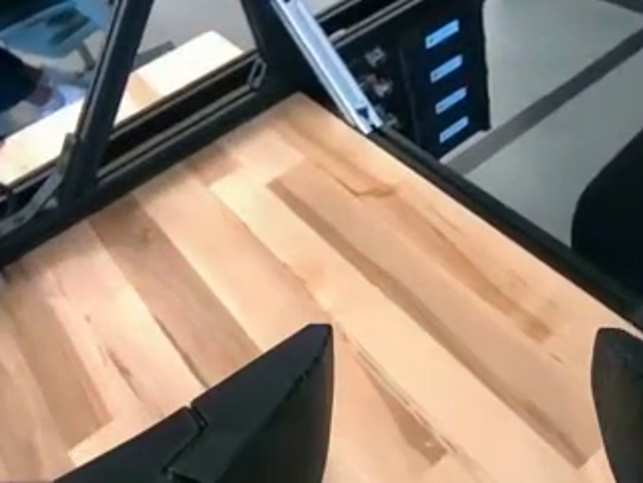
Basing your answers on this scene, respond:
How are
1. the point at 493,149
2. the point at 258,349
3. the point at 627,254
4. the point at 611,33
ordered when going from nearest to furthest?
the point at 258,349 → the point at 627,254 → the point at 493,149 → the point at 611,33

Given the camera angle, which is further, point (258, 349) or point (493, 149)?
point (493, 149)

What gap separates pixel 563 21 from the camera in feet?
7.141

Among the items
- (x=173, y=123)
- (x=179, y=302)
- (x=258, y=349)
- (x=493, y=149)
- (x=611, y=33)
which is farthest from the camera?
(x=611, y=33)

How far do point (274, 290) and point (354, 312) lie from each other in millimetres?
67

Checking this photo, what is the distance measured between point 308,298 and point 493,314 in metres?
0.133

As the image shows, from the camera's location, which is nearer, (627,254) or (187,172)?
(187,172)

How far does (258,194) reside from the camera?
1.862 feet

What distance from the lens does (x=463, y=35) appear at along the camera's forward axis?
721mm

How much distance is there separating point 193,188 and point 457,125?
13.52 inches

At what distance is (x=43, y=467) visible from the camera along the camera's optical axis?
0.435 meters

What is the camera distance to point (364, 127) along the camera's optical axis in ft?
1.925

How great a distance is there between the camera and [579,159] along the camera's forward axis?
5.507 ft

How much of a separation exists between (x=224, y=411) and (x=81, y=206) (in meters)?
0.556

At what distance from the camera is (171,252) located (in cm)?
54.4

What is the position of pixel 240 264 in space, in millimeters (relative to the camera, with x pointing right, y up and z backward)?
(-60, -18, -514)

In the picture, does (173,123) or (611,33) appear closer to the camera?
(173,123)

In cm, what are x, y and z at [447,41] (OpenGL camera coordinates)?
(14.0, 22.2, -71.4)

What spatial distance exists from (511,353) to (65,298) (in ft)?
1.139

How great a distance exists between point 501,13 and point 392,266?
210.2 cm

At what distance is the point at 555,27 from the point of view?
7.075ft

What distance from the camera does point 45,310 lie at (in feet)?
1.748

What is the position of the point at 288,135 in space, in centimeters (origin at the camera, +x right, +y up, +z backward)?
(-2.8, 9.7, -61.3)
